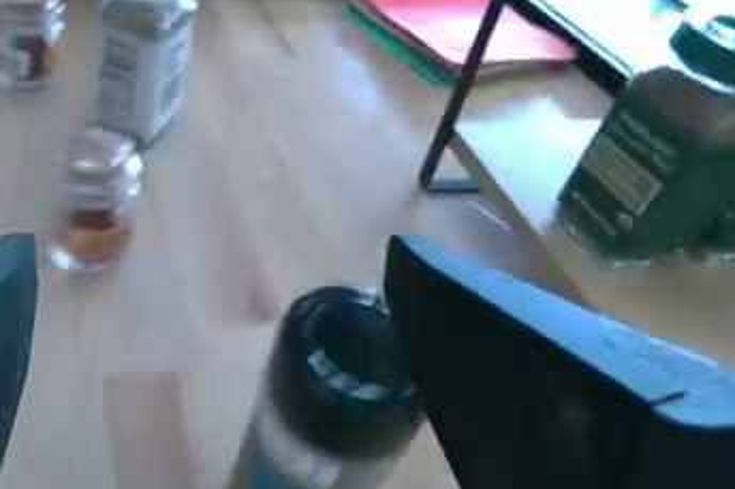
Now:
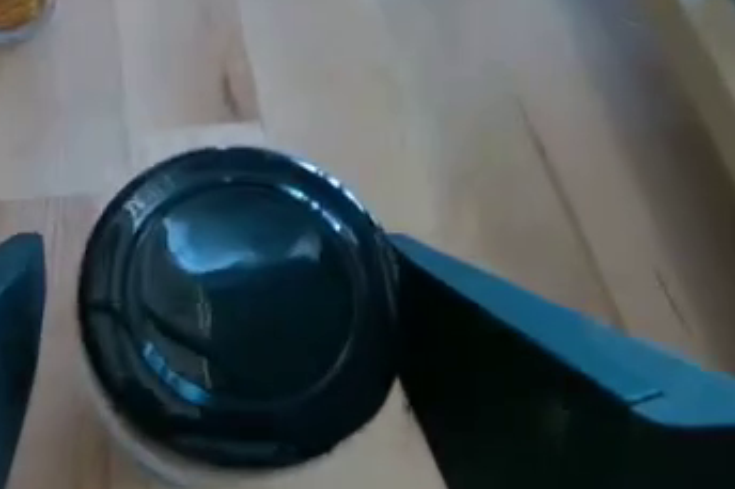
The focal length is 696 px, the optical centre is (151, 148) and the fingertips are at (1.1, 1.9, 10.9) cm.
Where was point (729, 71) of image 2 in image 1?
[574, 277]
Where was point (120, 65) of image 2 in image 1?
[180, 286]
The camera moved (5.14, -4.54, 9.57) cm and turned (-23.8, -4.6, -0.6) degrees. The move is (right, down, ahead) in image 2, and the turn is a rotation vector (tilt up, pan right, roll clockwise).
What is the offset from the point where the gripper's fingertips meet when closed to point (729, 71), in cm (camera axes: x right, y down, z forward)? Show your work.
Same point in image 1: (574, 277)
Lens distortion: small
Corrected for the turn = (574, 277) rotated by (23.8, 4.6, 0.6) degrees = (659, -13)
Shift in y = -13 - 71 = -84 px
Pixels from centre = -13 - 148 = -161 px
Depth = (focal length × move down - pixels from centre × move ahead) / shift = (696 × (-4.54) - (-161) × 9.57) / (-84) = (-3159.84 - (-1540.77)) / (-84) = -1619.07 / (-84) = 19.3 cm
Right of the camera ≈ 16.2 cm
Down from the camera ≈ -2.2 cm
Offset = (right, down, depth) - fingertips = (16.2, -2.2, 19.3) - (1.1, 1.9, 10.9) = (15.1, -4.1, 8.4) cm
Between the fingers? no
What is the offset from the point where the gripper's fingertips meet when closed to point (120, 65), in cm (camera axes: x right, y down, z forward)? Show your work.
Same point in image 1: (180, 286)
Lens distortion: small
Corrected for the turn = (180, 286) rotated by (23.8, 4.6, 0.6) degrees = (237, -7)
Shift in x = 237 - 120 = 117 px
Pixels from centre = 237 - 151 = 86 px
Depth = (focal length × move right - pixels from centre × move ahead) / shift = (696 × 5.14 - 86 × 9.57) / 117 = (3577.44 - 823.02) / 117 = 2754.42 / 117 = 23.5 cm
Right of the camera = (x - centre x) × depth / focal length = (120 - 151) × 23.5 / 696 = -1.0 cm
Down from the camera = (y - centre y) × depth / focal length = (65 - 148) × 23.5 / 696 = -2.8 cm
Offset = (right, down, depth) - fingertips = (-1.0, -2.8, 23.5) - (1.1, 1.9, 10.9) = (-2.1, -4.7, 12.6) cm
Between the fingers? no
